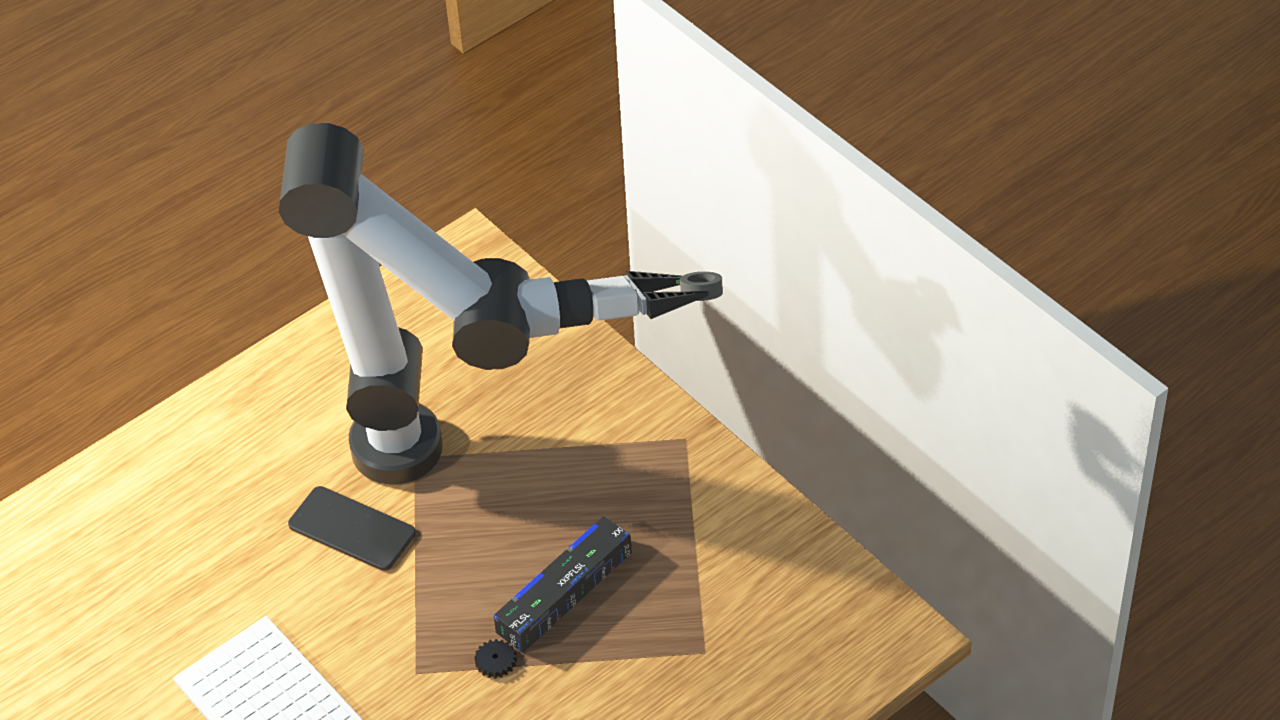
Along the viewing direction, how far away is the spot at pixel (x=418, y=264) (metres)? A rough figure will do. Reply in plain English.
The spot at pixel (x=418, y=264) appears at a camera distance of 2.9 m.

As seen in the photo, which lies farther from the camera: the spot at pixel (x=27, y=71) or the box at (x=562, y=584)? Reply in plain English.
Of the spot at pixel (x=27, y=71) and the box at (x=562, y=584), the one farther from the camera is the spot at pixel (x=27, y=71).

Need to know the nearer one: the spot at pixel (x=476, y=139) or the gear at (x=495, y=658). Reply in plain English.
Checking the spot at pixel (x=476, y=139) against the gear at (x=495, y=658), the one with less depth is the gear at (x=495, y=658).

